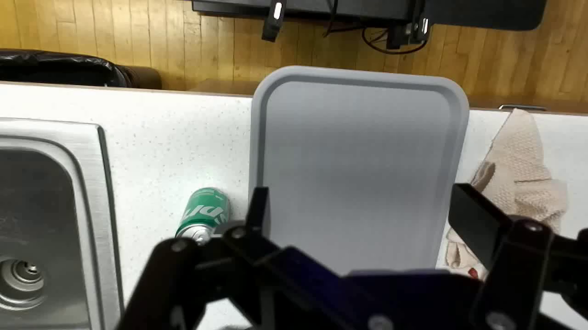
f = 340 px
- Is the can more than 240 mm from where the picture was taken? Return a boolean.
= True
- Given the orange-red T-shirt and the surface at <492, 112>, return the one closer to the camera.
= Not in this picture
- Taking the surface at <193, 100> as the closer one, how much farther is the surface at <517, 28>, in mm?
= 74
